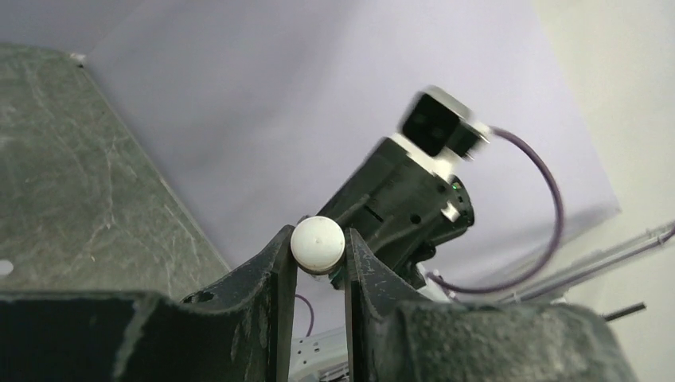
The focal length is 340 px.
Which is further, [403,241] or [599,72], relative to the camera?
[599,72]

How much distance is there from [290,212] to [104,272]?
39.8 cm

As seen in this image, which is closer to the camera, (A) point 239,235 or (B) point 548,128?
(B) point 548,128

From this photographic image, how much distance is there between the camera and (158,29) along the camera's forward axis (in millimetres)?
769

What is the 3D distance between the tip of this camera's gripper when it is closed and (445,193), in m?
0.129

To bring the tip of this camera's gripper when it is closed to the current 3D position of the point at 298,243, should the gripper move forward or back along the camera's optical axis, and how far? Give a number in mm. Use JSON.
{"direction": "back", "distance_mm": 33}

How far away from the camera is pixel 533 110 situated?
2.444ft

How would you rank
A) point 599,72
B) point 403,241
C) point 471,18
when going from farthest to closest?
1. point 599,72
2. point 471,18
3. point 403,241

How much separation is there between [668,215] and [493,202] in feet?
1.434

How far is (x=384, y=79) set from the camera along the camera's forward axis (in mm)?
743

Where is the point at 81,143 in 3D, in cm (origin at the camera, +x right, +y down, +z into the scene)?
(-49.1, -9.5, 65.4)

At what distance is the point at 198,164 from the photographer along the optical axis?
2.746 ft

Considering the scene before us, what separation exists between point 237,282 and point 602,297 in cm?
117.5

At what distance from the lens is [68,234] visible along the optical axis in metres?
0.540

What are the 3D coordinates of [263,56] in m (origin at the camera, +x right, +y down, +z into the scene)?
(-0.161, -0.301, 0.756)

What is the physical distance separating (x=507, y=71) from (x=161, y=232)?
0.805 metres

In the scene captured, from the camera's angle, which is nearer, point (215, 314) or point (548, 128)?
point (215, 314)

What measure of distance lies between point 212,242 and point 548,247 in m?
0.840

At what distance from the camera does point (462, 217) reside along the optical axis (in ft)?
1.087

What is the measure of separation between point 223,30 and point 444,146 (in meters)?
0.674

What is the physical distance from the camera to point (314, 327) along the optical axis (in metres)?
0.918

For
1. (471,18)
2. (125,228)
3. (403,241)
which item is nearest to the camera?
(403,241)

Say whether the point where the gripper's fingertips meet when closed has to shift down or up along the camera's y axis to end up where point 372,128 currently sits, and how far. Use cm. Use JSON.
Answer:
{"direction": "up", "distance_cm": 16.2}

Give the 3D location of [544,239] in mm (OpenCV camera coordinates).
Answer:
(510, 115, 838)

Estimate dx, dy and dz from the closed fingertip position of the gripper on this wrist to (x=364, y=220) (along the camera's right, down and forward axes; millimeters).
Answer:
(25, 1, 86)

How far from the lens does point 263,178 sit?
0.827 meters

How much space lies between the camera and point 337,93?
0.759 m
